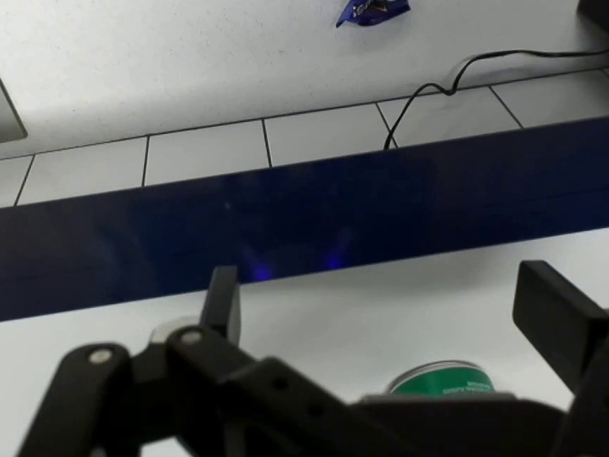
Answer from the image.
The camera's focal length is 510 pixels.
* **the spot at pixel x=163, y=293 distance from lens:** 20.6 cm.
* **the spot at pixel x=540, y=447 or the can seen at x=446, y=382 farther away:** The can seen at x=446, y=382.
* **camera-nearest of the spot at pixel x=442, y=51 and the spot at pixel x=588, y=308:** The spot at pixel x=588, y=308.
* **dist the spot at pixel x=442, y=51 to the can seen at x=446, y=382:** 72.6 cm.
